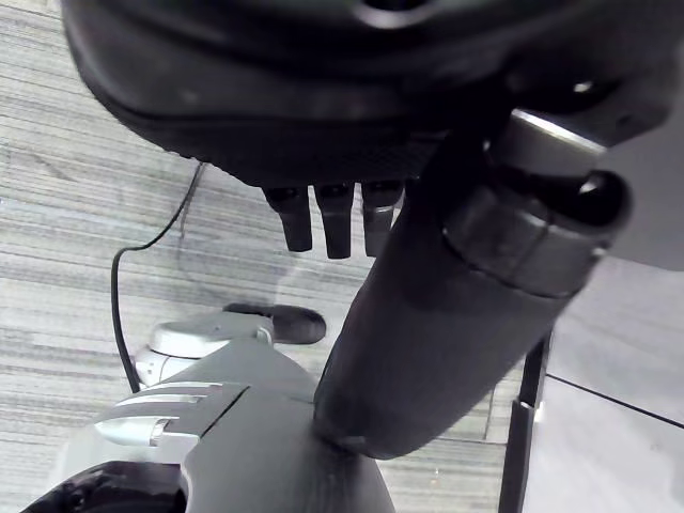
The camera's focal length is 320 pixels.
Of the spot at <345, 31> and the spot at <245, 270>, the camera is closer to the spot at <345, 31>.
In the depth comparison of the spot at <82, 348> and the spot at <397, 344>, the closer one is the spot at <397, 344>.
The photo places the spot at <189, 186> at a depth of 55.6 cm.
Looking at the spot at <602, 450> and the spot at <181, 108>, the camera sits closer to the spot at <181, 108>.
